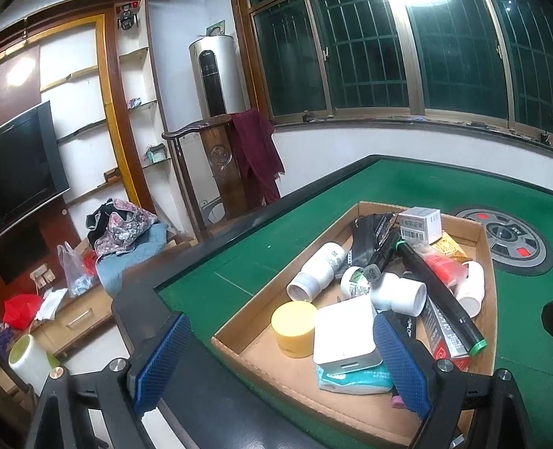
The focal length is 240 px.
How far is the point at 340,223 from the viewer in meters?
0.328

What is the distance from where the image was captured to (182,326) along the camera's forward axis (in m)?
0.094

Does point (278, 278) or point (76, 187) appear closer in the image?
point (278, 278)

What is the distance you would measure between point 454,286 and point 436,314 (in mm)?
38

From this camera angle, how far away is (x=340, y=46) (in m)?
1.379

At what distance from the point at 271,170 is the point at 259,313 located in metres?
1.045

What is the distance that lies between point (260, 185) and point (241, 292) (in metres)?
0.942

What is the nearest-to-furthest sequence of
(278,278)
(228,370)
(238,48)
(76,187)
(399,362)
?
(399,362)
(228,370)
(278,278)
(76,187)
(238,48)

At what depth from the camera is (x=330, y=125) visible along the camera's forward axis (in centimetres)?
154.4

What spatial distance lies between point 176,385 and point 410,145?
1.510 meters

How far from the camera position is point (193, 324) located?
0.791ft

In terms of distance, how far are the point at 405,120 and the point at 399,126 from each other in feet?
0.180

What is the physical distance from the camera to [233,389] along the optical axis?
0.516ft

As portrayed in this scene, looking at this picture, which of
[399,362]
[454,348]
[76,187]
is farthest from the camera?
[76,187]

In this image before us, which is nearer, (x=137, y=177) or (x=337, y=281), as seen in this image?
(x=337, y=281)

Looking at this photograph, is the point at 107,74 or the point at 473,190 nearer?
the point at 473,190

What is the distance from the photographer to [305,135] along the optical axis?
171.7 cm

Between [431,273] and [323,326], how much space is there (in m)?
0.114

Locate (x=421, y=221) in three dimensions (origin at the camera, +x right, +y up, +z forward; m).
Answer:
(0.161, 0.007, 0.236)

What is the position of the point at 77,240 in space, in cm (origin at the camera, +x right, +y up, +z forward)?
(-147.6, -7.8, 135.4)

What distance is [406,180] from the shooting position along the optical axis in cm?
54.3

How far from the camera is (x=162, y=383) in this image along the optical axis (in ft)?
0.221

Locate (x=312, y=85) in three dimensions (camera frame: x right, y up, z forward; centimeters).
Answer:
(26.8, 106.2, 161.5)
